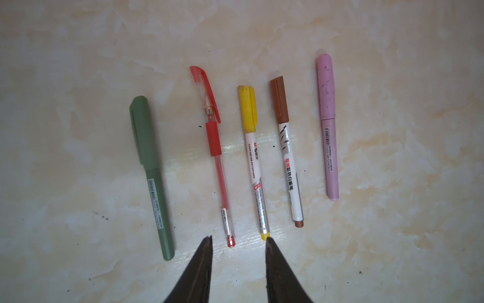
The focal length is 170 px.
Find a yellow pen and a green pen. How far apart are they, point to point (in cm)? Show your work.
Yellow pen: pixel (246, 91), depth ≈ 15.4 cm
Green pen: pixel (142, 124), depth ≈ 14.2 cm
Gap across the image ≈ 9.3 cm
Depth gap = 15.4 - 14.2 = 1.2 cm
Distance = sqrt(gap across the image^2 + depth gap^2) = sqrt(9.3^2 + 1.2^2) = 9.4 cm
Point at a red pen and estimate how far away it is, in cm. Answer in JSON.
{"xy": [204, 90], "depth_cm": 15.9}
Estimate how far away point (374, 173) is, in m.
0.191
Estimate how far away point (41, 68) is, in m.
0.139
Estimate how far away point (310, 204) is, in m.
0.181
